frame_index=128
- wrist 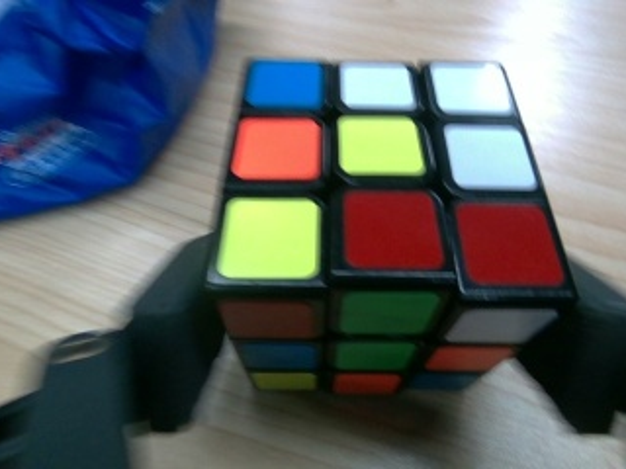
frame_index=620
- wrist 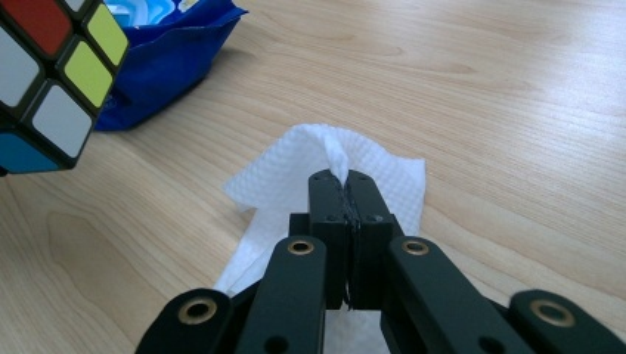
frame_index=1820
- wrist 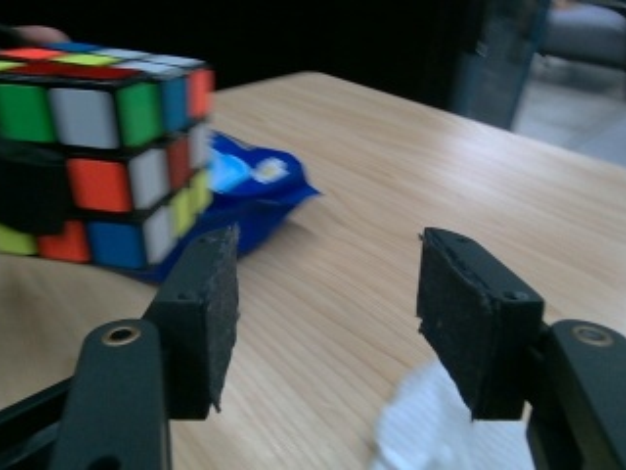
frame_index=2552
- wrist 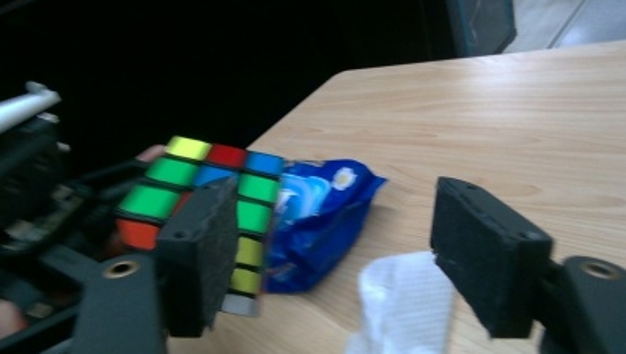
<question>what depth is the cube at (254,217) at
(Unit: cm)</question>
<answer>14.6</answer>
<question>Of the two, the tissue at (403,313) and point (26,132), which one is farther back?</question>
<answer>tissue at (403,313)</answer>
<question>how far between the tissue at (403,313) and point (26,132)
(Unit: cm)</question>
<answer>23.8</answer>
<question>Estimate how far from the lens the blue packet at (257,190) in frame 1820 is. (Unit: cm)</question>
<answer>26.7</answer>
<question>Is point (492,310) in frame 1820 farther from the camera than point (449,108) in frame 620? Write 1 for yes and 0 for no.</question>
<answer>0</answer>
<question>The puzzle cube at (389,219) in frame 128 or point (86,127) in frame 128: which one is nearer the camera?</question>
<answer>puzzle cube at (389,219) in frame 128</answer>
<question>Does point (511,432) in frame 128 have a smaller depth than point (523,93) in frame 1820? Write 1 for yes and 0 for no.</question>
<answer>1</answer>
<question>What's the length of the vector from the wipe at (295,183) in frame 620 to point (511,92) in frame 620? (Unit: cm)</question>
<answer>14.9</answer>
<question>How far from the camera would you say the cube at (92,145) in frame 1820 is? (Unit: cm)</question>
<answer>10.8</answer>
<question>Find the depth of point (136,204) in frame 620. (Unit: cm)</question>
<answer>17.4</answer>
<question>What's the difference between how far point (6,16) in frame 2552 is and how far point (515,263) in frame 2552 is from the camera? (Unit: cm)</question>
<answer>69.5</answer>
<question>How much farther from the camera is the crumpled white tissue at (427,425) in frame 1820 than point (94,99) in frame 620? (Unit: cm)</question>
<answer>5.5</answer>
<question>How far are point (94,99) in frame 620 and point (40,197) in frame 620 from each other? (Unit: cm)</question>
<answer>11.2</answer>
